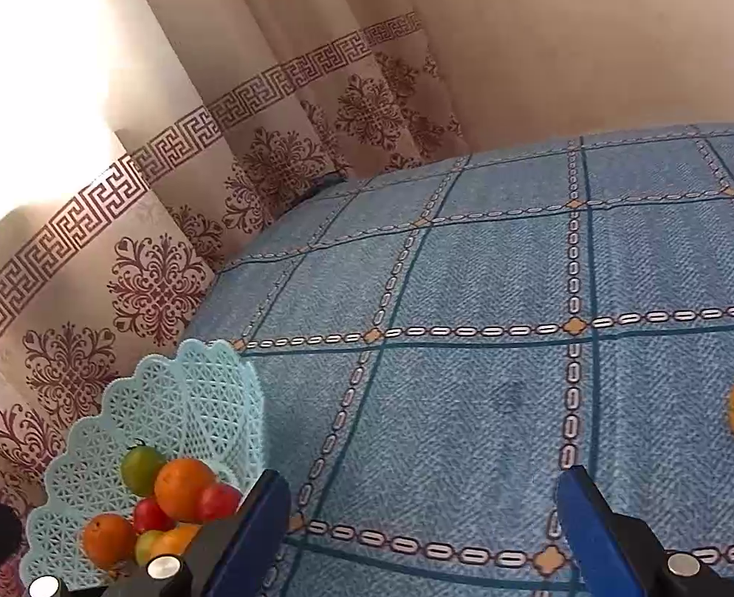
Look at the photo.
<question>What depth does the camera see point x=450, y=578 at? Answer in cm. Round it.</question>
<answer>About 16 cm.</answer>
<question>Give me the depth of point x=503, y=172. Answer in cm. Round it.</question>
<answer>About 42 cm.</answer>
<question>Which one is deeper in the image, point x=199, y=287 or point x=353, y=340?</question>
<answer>Point x=199, y=287.</answer>
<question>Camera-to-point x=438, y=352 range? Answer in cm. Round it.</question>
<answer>About 26 cm.</answer>
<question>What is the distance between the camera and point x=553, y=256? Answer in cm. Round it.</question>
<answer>About 28 cm.</answer>
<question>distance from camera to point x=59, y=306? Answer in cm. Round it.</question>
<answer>About 42 cm.</answer>
